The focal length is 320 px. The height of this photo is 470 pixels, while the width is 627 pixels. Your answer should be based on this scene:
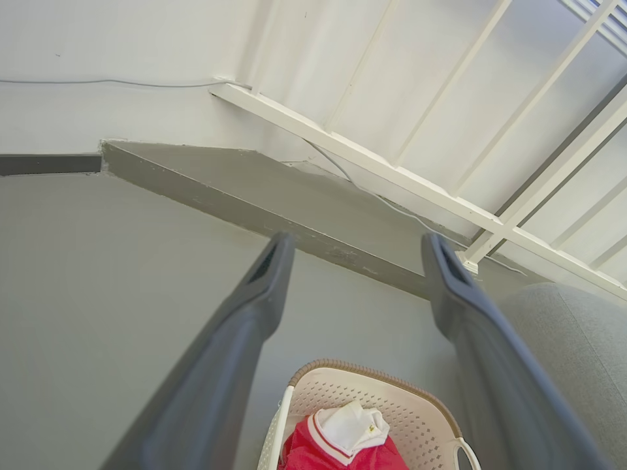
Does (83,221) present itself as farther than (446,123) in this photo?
No

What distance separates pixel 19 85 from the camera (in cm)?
51.6

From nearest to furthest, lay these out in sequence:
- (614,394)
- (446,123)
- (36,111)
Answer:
(614,394) < (36,111) < (446,123)

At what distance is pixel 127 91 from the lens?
61.2 cm

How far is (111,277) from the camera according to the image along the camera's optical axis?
56.0 cm

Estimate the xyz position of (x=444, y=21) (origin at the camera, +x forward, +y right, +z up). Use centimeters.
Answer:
(74.6, 32.7, 53.8)

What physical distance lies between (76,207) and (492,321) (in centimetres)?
73.6

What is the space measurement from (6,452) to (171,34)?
641mm

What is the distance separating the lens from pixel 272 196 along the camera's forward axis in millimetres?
786

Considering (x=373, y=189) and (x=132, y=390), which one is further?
(x=373, y=189)

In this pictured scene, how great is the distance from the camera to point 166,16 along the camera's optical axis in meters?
0.55

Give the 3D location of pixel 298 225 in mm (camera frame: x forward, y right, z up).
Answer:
(754, -33, 23)

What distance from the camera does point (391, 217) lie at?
97.5 cm

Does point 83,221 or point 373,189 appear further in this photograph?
point 373,189

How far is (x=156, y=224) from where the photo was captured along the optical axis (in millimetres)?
673

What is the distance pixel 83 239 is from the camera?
0.59 metres

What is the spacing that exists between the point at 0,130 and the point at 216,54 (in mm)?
389

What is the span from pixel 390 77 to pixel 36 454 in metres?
0.98

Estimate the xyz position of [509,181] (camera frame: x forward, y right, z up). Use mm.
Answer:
(964, 632, 174)

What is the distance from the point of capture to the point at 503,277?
3.312 feet

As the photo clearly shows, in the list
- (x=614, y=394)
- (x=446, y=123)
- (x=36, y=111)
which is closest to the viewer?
(x=614, y=394)

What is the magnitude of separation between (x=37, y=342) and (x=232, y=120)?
573 mm

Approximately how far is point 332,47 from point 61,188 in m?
0.66
